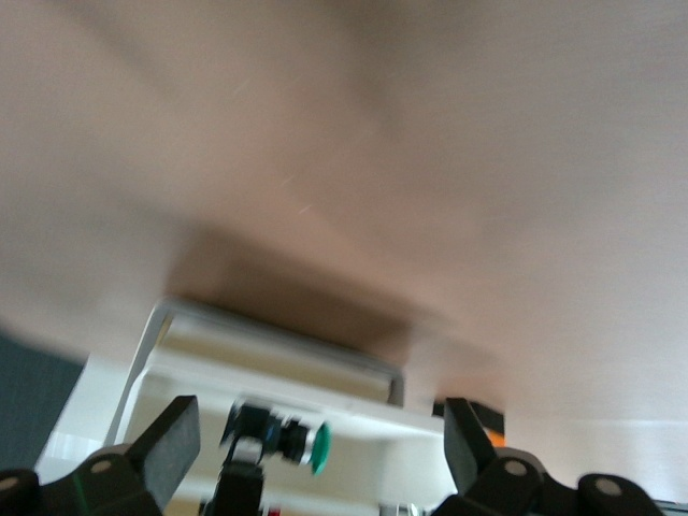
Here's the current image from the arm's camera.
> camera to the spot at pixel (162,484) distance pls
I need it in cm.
That's 12.2 centimeters.
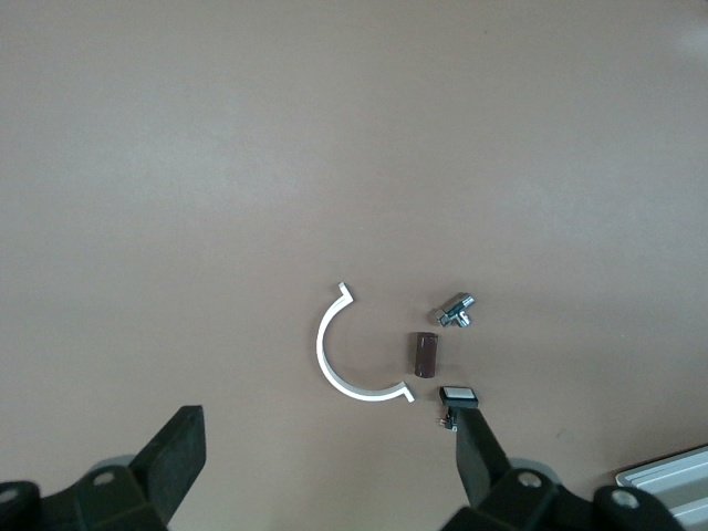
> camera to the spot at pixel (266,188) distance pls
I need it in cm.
That's 60.0 centimeters.
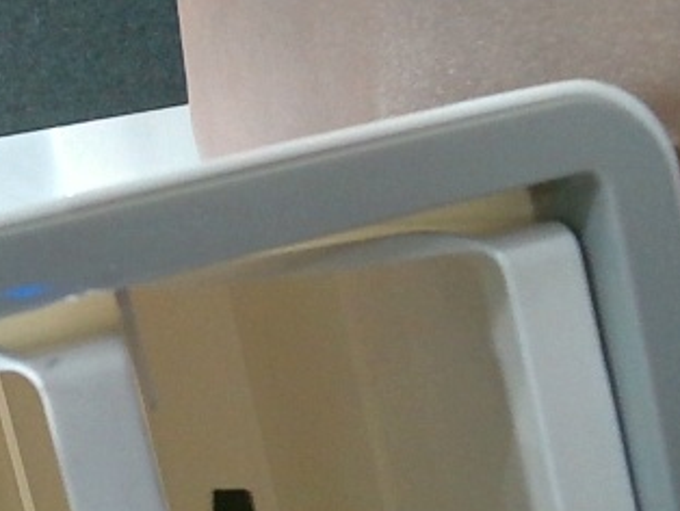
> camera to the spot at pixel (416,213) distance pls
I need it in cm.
That's 11.3 centimeters.
